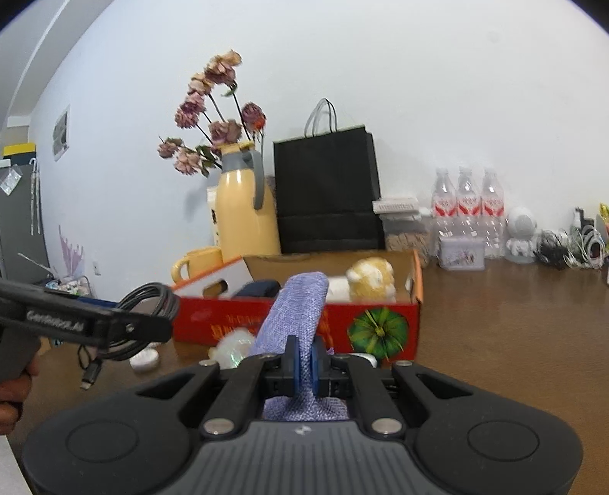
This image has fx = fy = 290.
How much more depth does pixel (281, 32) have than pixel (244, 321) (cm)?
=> 41.8cm
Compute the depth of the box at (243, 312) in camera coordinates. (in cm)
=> 30.4cm
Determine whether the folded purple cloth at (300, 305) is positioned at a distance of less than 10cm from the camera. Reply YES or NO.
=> NO
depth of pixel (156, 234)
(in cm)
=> 110.1cm
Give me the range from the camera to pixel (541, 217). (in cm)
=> 55.5cm
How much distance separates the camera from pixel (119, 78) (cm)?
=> 105.0cm
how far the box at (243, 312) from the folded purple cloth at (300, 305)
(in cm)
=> 17.8cm
